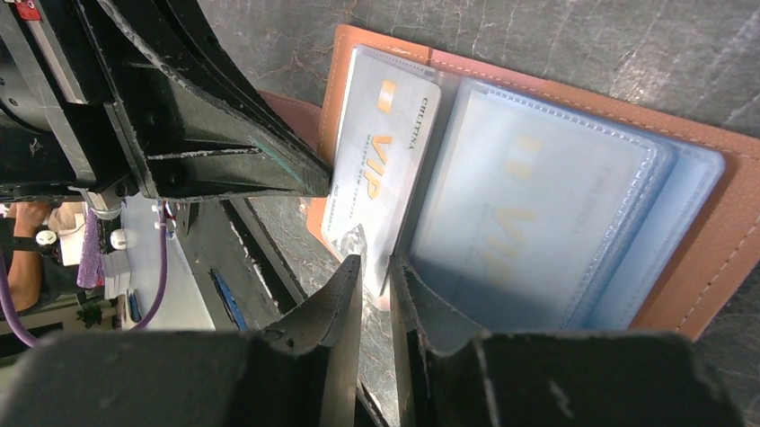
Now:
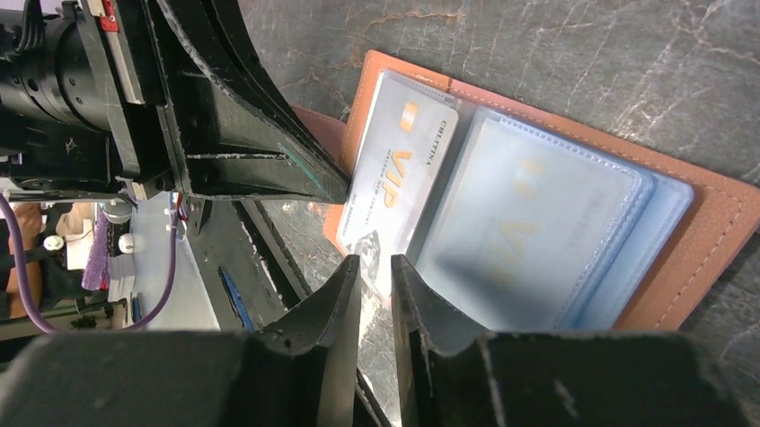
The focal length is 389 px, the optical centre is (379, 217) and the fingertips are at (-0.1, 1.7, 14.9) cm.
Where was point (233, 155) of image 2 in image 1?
[199, 153]
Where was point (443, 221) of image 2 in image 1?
[433, 211]
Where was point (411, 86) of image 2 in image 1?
[387, 61]
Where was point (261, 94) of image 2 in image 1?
[224, 83]
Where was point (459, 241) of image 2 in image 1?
[451, 232]
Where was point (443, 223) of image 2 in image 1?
[433, 213]
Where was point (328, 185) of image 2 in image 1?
[308, 178]
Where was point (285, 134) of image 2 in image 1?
[254, 125]
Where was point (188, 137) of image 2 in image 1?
[146, 136]
